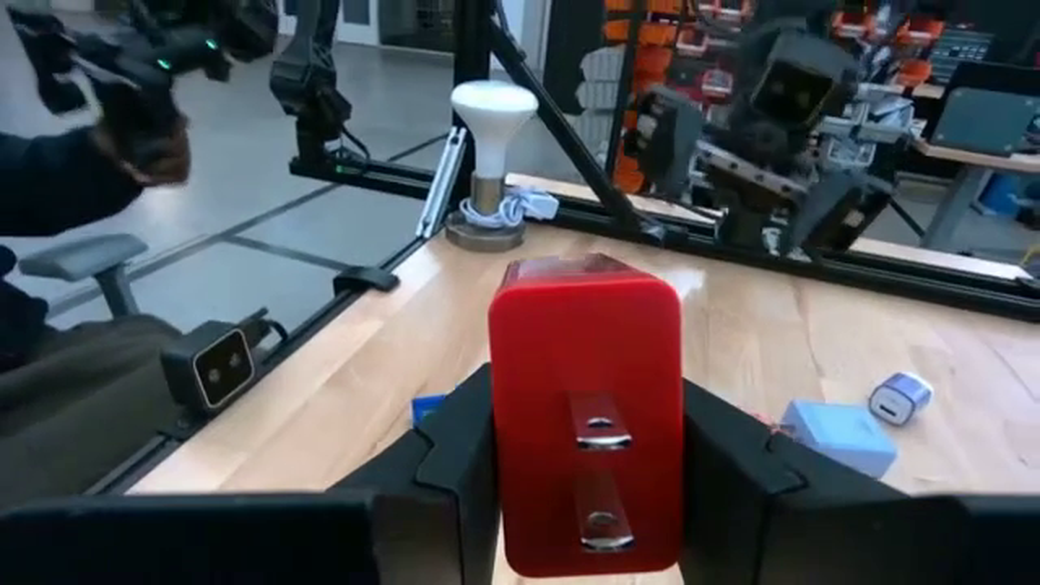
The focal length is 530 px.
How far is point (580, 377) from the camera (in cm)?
7.6
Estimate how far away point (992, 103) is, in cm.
170.4
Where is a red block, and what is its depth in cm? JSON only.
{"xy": [582, 316], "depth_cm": 7.5}
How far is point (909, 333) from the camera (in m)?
0.53
